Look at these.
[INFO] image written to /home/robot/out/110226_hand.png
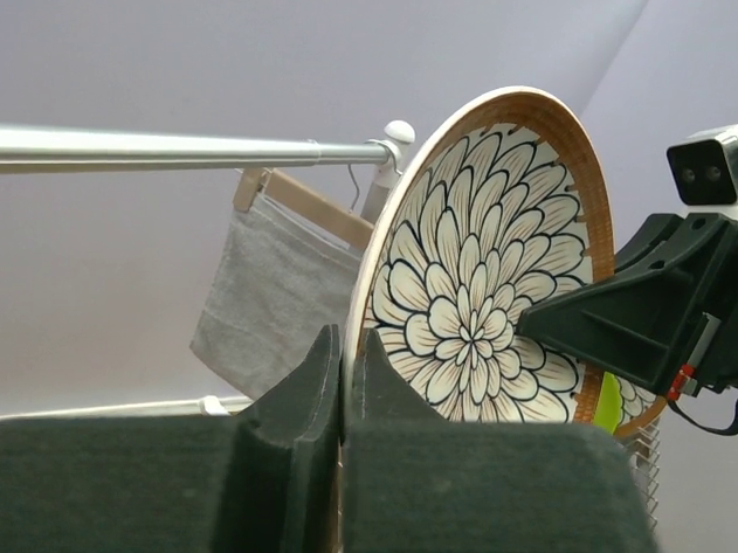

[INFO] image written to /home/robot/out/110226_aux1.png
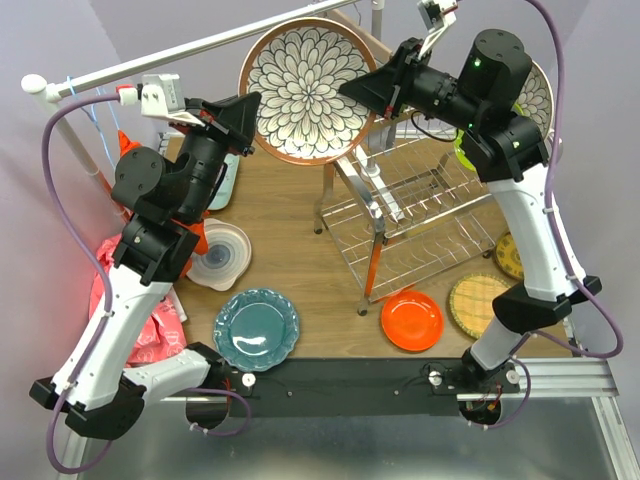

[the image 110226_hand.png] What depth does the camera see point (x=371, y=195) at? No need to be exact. 0.47 metres
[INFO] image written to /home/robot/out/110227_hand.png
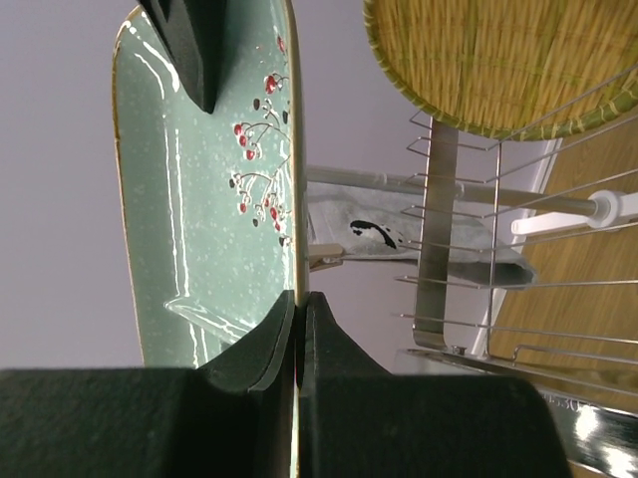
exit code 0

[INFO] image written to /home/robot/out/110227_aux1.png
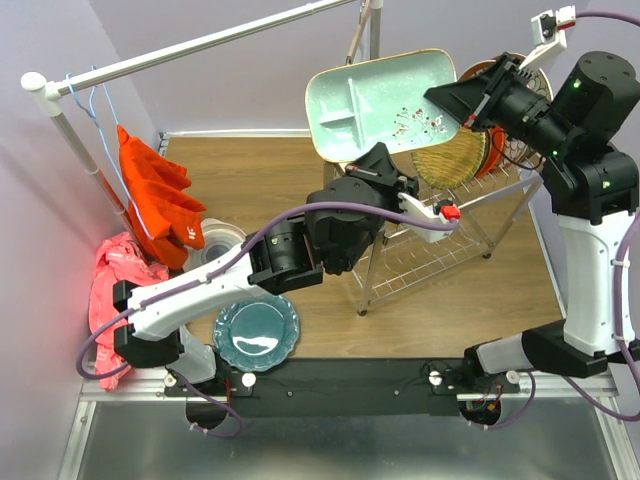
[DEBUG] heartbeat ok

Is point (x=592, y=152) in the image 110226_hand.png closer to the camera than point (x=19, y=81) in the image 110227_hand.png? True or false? true
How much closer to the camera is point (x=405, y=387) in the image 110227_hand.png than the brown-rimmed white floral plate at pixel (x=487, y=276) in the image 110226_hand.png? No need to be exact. 0.19 metres
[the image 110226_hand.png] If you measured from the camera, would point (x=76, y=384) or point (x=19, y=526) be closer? point (x=19, y=526)
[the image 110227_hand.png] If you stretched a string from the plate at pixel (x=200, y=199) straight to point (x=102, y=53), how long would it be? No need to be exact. 0.54 metres
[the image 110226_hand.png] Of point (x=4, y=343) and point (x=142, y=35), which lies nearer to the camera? point (x=142, y=35)
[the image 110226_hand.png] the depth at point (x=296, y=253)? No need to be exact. 0.49 metres
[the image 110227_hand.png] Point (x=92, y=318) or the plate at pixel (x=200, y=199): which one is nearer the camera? the plate at pixel (x=200, y=199)
